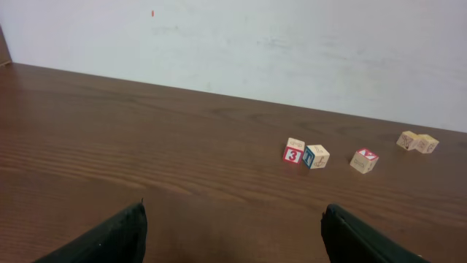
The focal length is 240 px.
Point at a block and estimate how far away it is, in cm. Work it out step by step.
Pixel: (317, 154)
Endpoints: (303, 156), (329, 156)
Size in the image = 329 − 303 = 26 px
Real size ≈ 4.2 cm
Distance from the camera = focal length × real size / size in the image = 240 × 4.2 / 26 = 38.8 cm
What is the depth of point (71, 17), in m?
0.527
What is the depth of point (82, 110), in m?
0.451
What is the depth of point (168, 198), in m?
0.305
